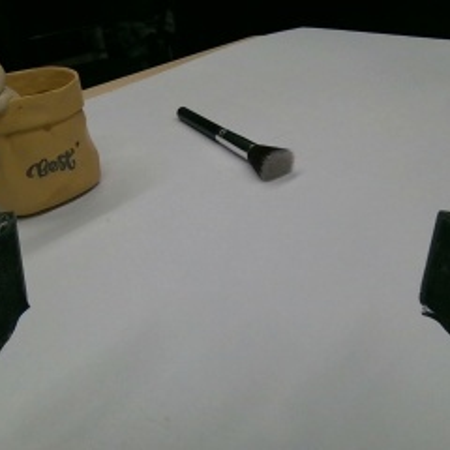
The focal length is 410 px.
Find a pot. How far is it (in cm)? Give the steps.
Location: (30, 141)
Opposite edges: (0, 65), (57, 205)
Size in pixels = √((57 − 0)² + (205 − 65)²) = 151 px
Physical size ≈ 9.0 cm
Distance from the camera = focal length × physical size / size in pixels = 410 × 9.0 / 151 = 24.4 cm
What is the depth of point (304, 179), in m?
0.28
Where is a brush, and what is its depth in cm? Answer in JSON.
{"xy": [235, 143], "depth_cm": 31.4}
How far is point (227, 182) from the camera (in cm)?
28.2
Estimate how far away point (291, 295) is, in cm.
19.2
